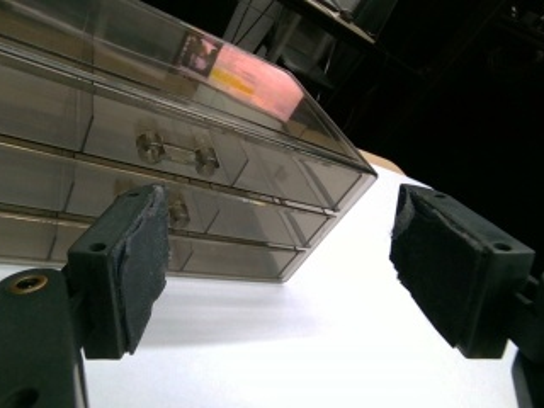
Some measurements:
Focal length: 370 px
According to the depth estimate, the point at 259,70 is 0.266 m from the camera.
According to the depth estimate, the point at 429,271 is 0.091 m from the camera.
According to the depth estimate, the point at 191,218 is 0.188 m from the camera.
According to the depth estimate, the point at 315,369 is 0.216 m from the camera.
